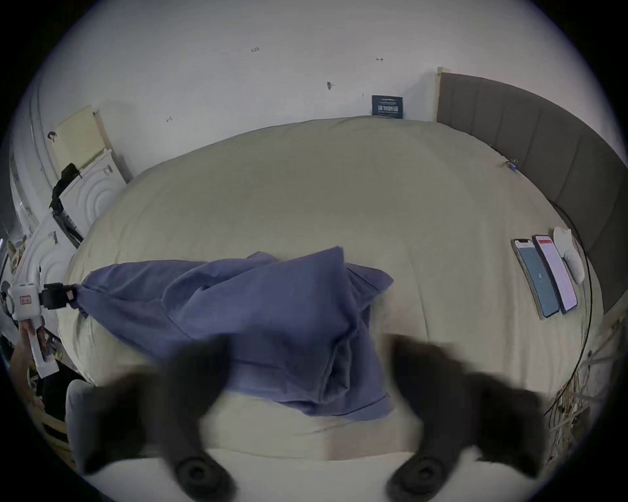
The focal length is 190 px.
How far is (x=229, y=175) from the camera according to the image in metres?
0.416

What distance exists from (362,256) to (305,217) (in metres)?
0.103

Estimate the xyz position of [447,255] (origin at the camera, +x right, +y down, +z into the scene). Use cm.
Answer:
(17.0, 0.5, 19.6)

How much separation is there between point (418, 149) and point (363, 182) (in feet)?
0.838

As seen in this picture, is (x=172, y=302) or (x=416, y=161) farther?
(x=416, y=161)

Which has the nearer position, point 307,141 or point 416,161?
point 416,161

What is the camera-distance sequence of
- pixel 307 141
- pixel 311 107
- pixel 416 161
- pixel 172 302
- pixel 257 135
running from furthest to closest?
pixel 311 107
pixel 257 135
pixel 307 141
pixel 416 161
pixel 172 302

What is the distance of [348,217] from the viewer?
25.9 cm

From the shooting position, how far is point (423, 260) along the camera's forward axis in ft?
0.653

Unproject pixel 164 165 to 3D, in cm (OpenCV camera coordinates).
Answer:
(-89.7, -51.7, 79.9)

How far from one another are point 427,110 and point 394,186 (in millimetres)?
942

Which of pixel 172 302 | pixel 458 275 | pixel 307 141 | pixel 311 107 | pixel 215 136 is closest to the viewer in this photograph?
pixel 458 275

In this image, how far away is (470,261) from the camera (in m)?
0.184

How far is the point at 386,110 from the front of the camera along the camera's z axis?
30.15 inches

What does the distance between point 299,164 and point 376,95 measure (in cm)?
78.3

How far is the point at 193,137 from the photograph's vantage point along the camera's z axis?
839 millimetres

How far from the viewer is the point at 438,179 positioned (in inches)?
11.64

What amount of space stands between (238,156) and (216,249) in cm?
40.6

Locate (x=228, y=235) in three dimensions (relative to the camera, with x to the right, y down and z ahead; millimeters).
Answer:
(-132, -24, 266)

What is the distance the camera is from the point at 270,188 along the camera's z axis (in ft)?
1.097

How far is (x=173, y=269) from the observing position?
26.3 centimetres

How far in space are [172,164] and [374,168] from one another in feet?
3.444

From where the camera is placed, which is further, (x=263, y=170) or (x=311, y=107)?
(x=311, y=107)
